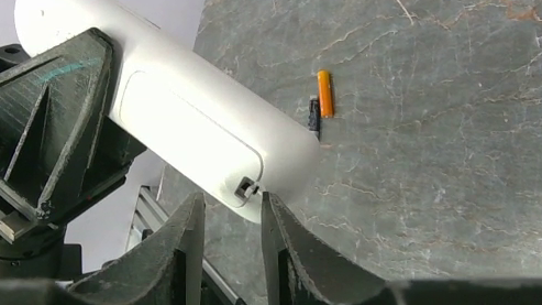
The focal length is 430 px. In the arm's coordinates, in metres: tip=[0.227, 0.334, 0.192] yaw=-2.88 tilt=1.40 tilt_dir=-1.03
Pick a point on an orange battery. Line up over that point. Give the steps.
Orange battery: at (323, 76)
Going straight down, the gripper lands at: (246, 206)
Offset right in the picture ≈ -0.115 m, ignoring height (the point only appears right of the landing spot because of the viewpoint)
Offset up in the picture ≈ 0.161 m
Picture right, in the arm's axes = (cos(yaw), sin(yaw)) = (cos(-2.88), sin(-2.88)) = (-0.966, -0.259)
Picture up, in the arm's axes = (-sin(yaw), cos(yaw)) = (0.259, -0.966)
Move = offset right · picture right + offset up · picture up = -0.115 · (-0.966, -0.259) + 0.161 · (0.259, -0.966) = (0.153, -0.126) m
Target = tip + move = (0.227, 0.334) + (0.153, -0.126) = (0.380, 0.208) m
Length of the move = √(0.153² + (-0.126)²) = 0.198 m
Lined up already (within 0.02 m)? 0.198 ≥ 0.02, so no
